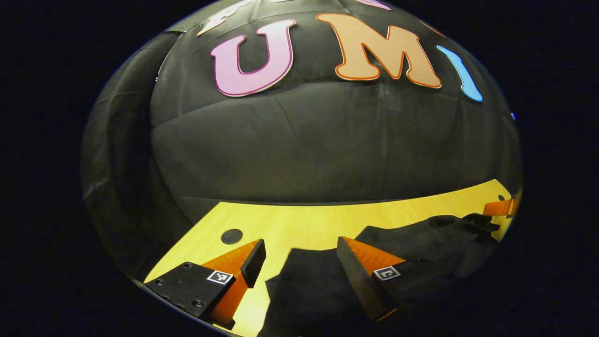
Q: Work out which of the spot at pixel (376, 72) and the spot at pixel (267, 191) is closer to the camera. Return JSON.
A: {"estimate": "spot at pixel (376, 72)"}
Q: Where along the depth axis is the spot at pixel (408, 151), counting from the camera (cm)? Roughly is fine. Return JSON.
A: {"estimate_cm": 30}
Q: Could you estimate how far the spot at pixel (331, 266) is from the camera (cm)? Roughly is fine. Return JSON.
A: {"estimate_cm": 18}
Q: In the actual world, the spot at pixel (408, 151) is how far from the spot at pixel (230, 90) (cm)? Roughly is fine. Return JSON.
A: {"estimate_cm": 50}
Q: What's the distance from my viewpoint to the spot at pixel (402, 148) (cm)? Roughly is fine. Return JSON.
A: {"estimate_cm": 30}
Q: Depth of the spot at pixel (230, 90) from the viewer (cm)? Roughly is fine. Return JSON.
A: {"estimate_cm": 32}
